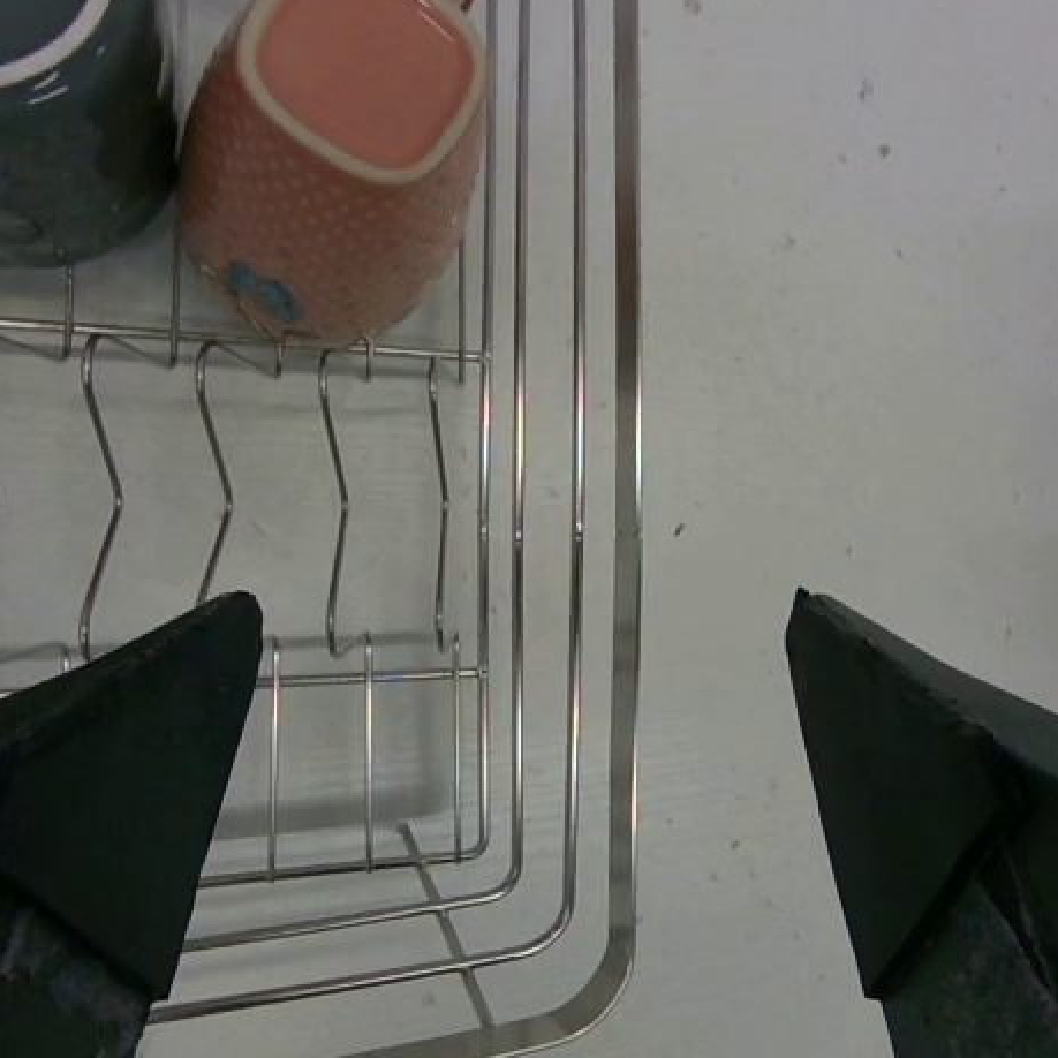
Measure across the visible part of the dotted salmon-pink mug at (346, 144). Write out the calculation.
Real size ~ 7.2 cm
Opposite edges: (187, 133), (479, 154)
Apparent size = sqrt((479 - 187)**2 + (154 - 133)**2) = 293 px
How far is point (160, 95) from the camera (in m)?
0.23
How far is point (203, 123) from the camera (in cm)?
21.1
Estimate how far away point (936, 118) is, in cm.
41.5
